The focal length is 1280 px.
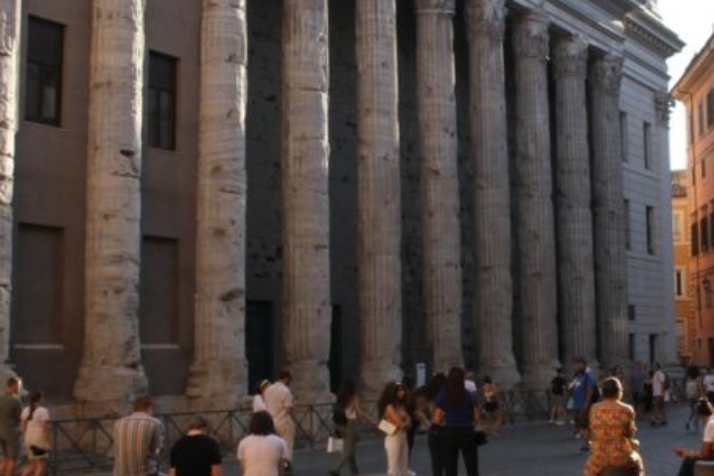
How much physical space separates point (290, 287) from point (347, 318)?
17.5 feet

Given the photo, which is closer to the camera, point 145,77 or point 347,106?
point 145,77

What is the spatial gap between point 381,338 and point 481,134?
7341 millimetres

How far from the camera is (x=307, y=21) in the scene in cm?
2674

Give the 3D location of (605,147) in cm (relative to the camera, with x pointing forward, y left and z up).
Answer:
(4049, -800, 293)

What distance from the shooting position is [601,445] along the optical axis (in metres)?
12.2

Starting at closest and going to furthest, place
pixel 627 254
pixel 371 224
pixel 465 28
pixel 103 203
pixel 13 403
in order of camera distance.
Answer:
pixel 13 403, pixel 103 203, pixel 371 224, pixel 465 28, pixel 627 254

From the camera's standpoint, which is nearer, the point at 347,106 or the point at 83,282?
the point at 83,282

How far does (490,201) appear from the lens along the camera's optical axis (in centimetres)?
3310

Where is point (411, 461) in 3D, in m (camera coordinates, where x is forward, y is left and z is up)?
(22.76, -0.98, -3.93)

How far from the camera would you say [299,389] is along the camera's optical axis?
26.0 meters

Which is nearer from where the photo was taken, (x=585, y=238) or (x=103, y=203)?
(x=103, y=203)

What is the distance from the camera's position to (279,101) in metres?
30.2

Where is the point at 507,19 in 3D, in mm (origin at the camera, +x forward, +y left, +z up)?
(36903, -4390, 6389)

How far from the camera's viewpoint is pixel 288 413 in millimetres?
17952

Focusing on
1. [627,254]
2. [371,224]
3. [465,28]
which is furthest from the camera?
[627,254]

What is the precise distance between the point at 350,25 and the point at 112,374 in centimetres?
1444

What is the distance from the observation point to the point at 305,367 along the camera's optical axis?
26.2 meters

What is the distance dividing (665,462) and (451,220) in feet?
38.8

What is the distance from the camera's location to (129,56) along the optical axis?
73.8ft

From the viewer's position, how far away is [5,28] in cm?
2029

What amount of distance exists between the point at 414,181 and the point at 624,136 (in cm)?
1267

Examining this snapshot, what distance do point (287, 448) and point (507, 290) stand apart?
2058cm
